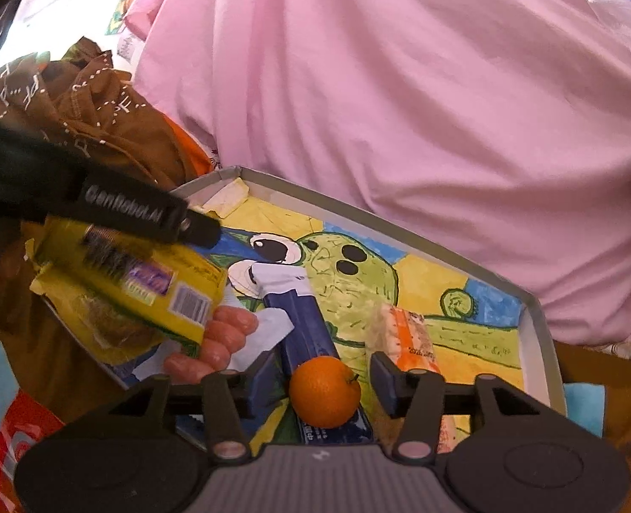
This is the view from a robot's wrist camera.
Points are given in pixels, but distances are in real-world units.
### Pixel x=329, y=36 to pixel x=308, y=186, how far? Roughly is fine. Say it as you would aloud.
Eighteen centimetres

### depth from camera for pixel x=187, y=380
Roughly is fine. Say it as you would aloud.
Thirteen centimetres

### Please report the distance between the lens and pixel x=109, y=188. Roughly is fine. Say it as you would aloud.
Seven centimetres

### How far does the camera sit from pixel x=116, y=52? Roughly is fine. Say it as you would aloud.
Thirty-nine centimetres

### What's the depth to pixel x=255, y=253? Roughly is fine. Say it as you would aloud.
Twenty-six centimetres

